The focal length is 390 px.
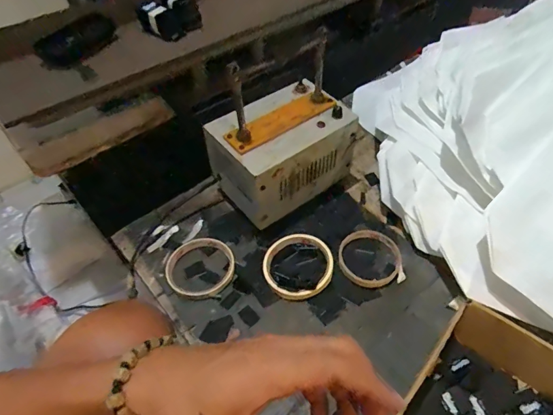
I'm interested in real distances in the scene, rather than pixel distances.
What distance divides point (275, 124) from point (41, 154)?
392 mm

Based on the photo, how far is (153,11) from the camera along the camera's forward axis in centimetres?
56.5

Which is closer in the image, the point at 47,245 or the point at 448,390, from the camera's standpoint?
the point at 448,390

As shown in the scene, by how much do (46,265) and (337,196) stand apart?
79.8 centimetres

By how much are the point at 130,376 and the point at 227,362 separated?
0.216ft

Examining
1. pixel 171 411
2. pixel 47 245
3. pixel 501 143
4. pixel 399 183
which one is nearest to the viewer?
pixel 171 411

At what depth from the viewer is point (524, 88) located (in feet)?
1.602

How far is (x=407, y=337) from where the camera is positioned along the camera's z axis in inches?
17.49

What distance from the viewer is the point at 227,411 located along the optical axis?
8.89 inches

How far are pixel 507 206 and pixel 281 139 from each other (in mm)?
282

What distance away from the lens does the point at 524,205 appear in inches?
16.96

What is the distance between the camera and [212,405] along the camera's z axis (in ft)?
0.746

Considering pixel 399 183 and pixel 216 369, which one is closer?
pixel 216 369

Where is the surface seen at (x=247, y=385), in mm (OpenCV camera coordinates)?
(-16, 103, 229)

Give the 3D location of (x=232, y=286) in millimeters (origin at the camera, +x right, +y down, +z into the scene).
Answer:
(-54, 98, 496)

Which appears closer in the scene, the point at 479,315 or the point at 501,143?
the point at 479,315

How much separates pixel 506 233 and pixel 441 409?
202 mm

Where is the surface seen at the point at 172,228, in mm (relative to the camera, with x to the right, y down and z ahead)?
(-145, 29, 567)

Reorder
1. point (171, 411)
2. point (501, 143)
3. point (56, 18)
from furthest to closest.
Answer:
point (56, 18) → point (501, 143) → point (171, 411)

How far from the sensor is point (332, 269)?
19.44 inches

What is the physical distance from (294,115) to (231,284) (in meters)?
0.234

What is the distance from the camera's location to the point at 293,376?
23.0 cm

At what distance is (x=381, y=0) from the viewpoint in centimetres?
76.2
